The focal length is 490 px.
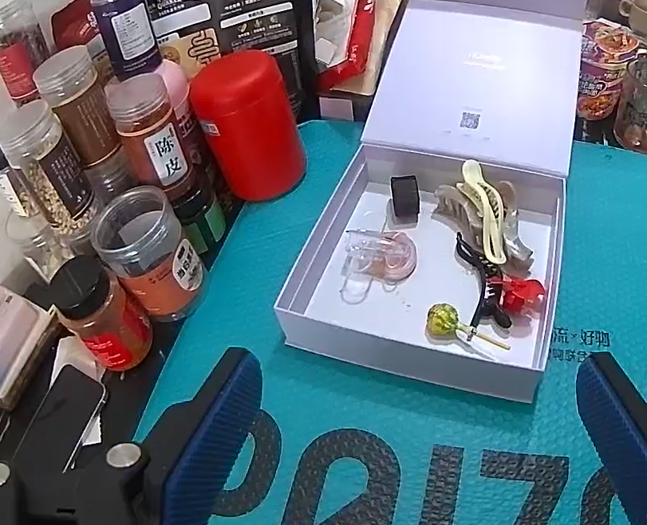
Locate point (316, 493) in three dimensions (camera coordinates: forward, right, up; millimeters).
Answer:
(356, -12, -182)

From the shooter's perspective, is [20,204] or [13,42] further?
[20,204]

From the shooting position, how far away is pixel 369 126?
0.520m

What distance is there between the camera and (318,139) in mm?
612

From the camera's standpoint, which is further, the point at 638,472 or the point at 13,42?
the point at 13,42

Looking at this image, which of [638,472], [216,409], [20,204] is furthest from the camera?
[20,204]

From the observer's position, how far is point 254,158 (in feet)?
1.707

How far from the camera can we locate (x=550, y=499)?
316mm

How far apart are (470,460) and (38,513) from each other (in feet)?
1.131

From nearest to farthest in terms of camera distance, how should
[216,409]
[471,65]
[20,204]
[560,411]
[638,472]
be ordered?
[638,472]
[216,409]
[560,411]
[20,204]
[471,65]

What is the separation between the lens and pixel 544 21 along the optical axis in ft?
1.609

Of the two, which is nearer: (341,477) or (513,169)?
(341,477)

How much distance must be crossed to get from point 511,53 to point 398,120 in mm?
157

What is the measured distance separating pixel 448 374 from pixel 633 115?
0.413 meters

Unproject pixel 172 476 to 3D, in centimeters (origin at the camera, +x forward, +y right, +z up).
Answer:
(7.9, -2.8, -3.8)

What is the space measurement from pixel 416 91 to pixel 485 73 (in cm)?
8.1

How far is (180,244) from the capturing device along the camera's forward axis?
446mm

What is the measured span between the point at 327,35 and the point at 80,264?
1.321 feet

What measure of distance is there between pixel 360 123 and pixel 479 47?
0.603 ft

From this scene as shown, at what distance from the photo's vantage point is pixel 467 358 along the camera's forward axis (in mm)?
349

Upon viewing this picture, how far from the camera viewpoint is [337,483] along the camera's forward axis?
1.179 feet

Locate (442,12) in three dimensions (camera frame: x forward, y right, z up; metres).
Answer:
(0.533, 0.138, 0.309)

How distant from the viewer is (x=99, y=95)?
15.94 inches
